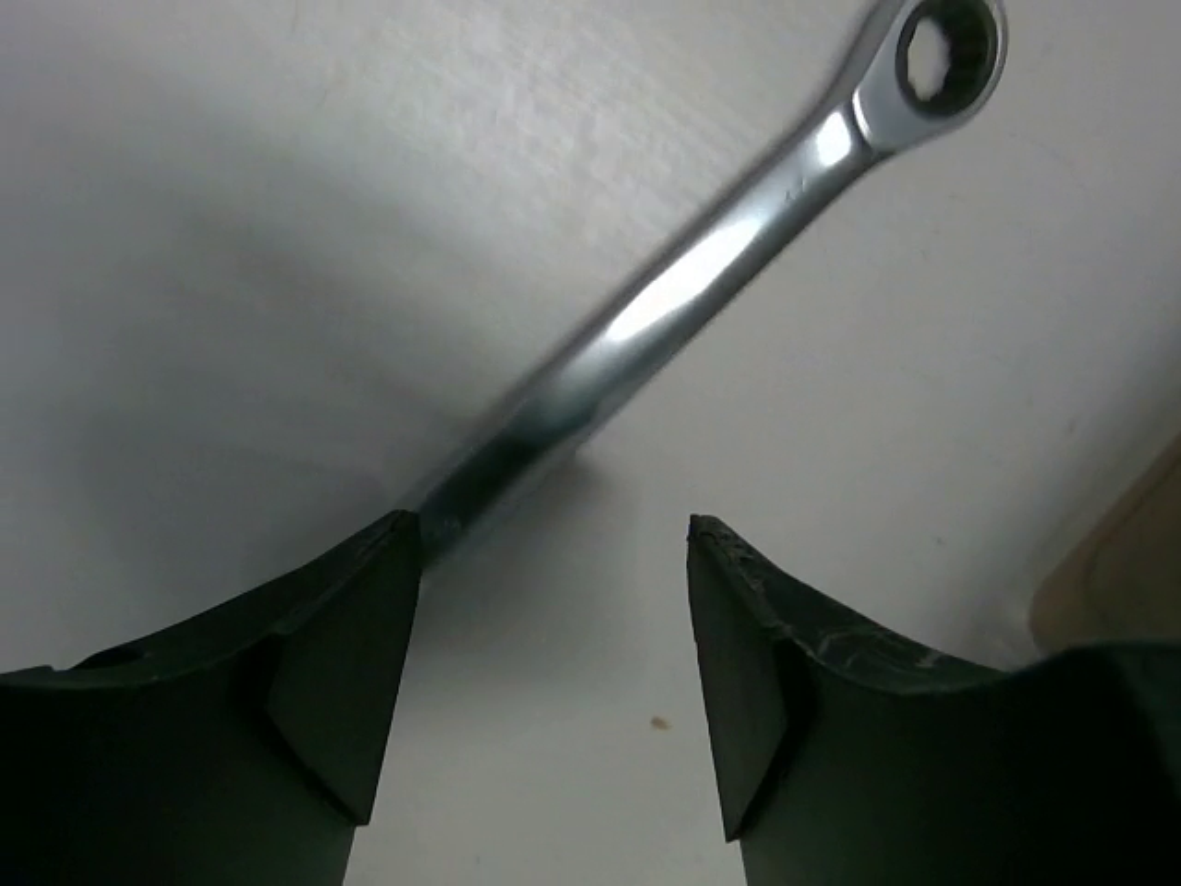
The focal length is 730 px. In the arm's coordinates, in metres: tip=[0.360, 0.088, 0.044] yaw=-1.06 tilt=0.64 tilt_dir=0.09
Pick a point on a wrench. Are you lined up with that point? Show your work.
Wrench: pixel (871, 115)
Spot straight below the gripper: (521, 485)
Error right in the image ≈ 0.081 m
Error up in the image ≈ 0.084 m
Image right, in the arm's axes = (cos(yaw), sin(yaw)) = (cos(-1.06), sin(-1.06)) = (0.489, -0.872)
Image up, in the arm's axes = (-sin(yaw), cos(yaw)) = (0.872, 0.489)
Move = error right × image right + error up × image up = 0.081 × (0.489, -0.872) + 0.084 × (0.872, 0.489) = (0.113, -0.030) m
Target = tip + move = (0.360, 0.088) + (0.113, -0.030) = (0.473, 0.058) m
Length of the move = √(0.113² + (-0.030)²) = 0.117 m
Lined up (within 0.02 m)? 0.117 ≥ 0.02, so no
